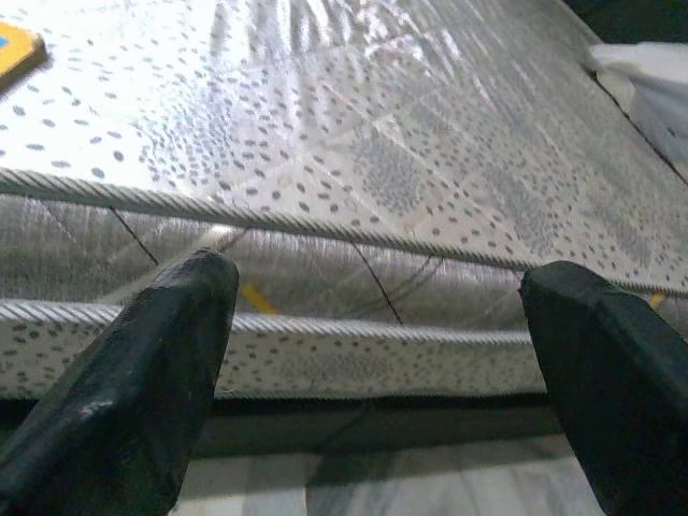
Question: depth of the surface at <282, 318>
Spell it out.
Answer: Thirty centimetres.

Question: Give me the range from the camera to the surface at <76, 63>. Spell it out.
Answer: Twenty-nine centimetres.

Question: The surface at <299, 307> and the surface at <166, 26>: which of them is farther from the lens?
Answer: The surface at <166, 26>.

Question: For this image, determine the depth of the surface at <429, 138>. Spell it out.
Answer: Forty-three centimetres.

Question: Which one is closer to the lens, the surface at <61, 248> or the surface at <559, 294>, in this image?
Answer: The surface at <559, 294>.

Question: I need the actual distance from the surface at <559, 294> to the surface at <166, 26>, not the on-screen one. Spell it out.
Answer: Thirty-nine centimetres.

